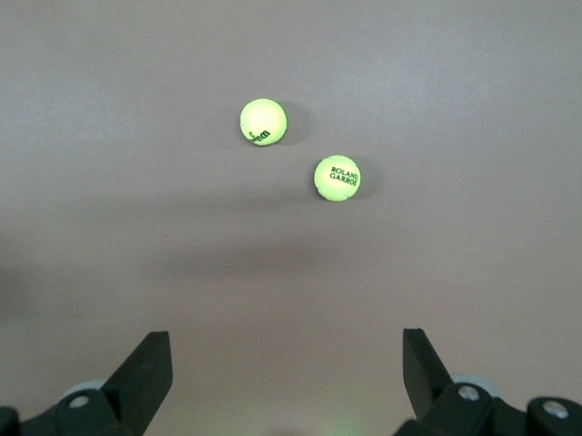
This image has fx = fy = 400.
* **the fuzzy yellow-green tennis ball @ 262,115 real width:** 6.5cm
